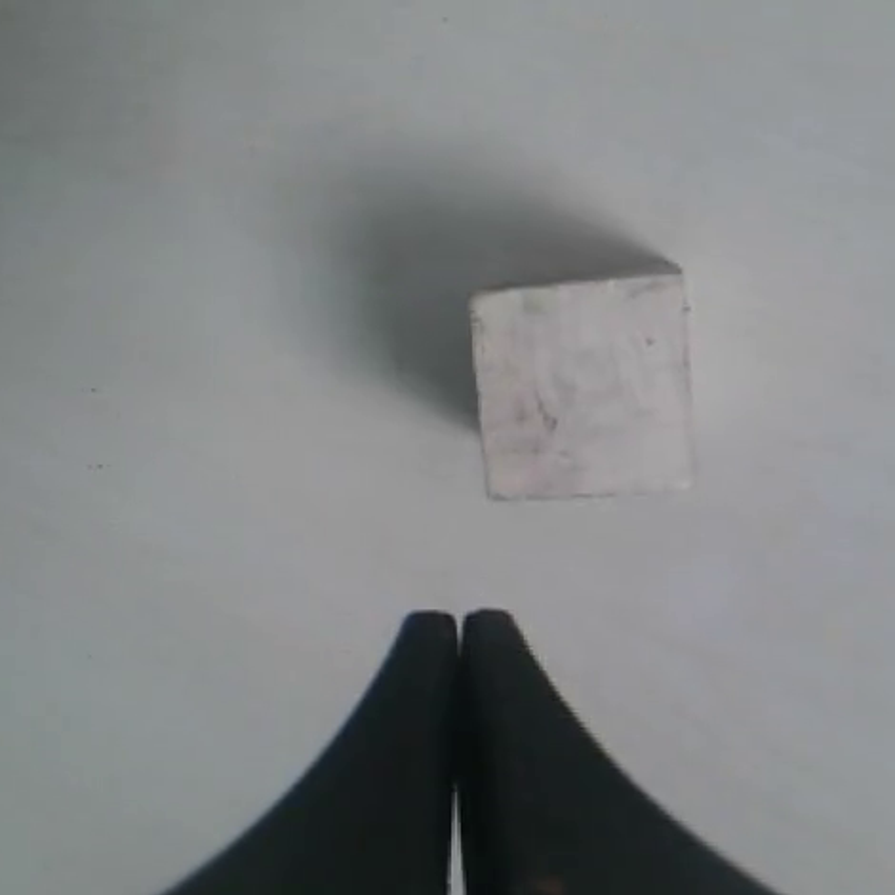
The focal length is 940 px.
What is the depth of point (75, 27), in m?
0.220
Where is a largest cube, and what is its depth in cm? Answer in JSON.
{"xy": [581, 362], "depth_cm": 16.8}
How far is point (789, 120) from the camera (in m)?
0.194
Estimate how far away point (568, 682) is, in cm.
23.1
